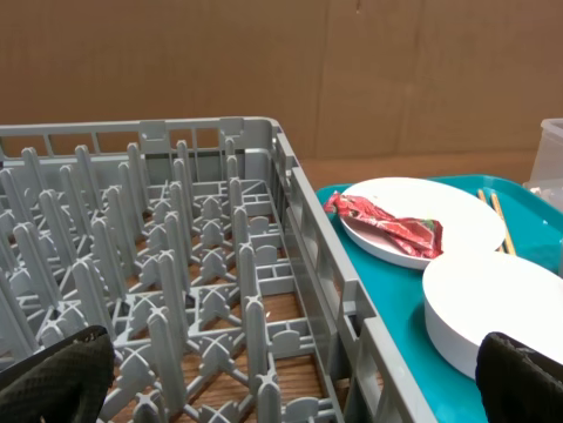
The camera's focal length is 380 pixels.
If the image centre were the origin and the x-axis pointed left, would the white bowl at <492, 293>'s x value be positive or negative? Negative.
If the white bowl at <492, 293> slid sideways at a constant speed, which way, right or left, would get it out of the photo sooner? Right.
